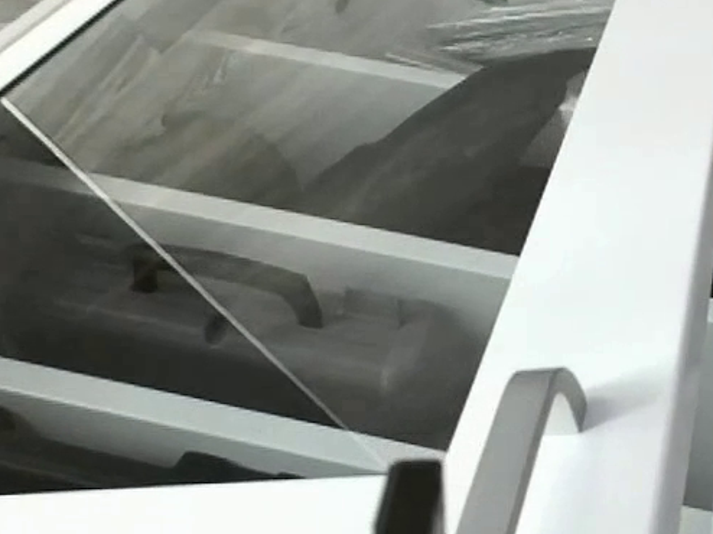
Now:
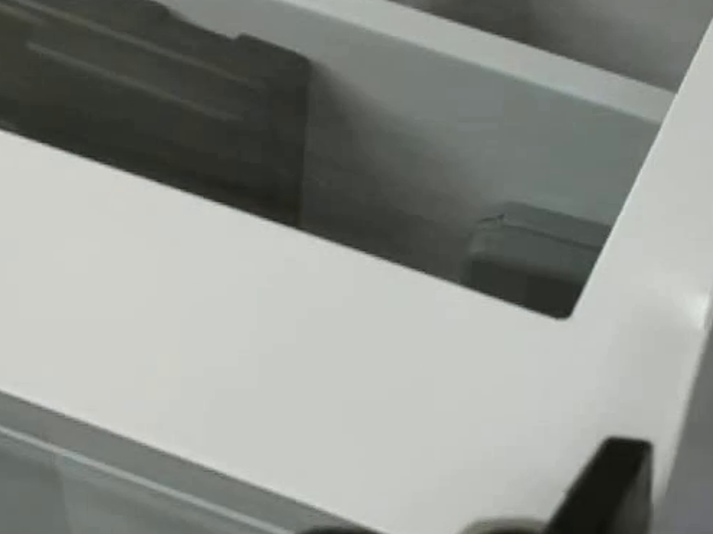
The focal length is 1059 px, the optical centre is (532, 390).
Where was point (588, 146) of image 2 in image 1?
hidden
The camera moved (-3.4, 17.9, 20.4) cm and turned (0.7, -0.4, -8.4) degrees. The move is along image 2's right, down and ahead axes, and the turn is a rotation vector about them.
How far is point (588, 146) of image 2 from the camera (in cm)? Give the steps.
Same point in image 1: hidden, so can't triangulate
Estimated depth: about 41.3 cm
